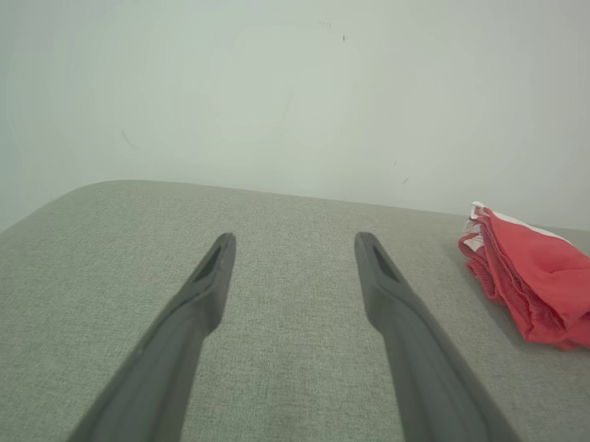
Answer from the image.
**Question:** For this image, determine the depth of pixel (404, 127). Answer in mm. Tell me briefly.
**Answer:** Maybe 598 mm.

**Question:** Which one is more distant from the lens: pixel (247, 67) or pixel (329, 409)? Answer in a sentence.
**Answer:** I'd go with pixel (247, 67).

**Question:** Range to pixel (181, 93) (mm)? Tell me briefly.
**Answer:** Approximately 566 mm.

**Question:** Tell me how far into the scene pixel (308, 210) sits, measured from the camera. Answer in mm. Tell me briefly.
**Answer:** Maybe 422 mm.

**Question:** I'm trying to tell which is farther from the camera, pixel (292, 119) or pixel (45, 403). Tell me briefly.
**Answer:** Pixel (292, 119).

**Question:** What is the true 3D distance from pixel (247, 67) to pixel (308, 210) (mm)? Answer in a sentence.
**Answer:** It comes to 314 mm.

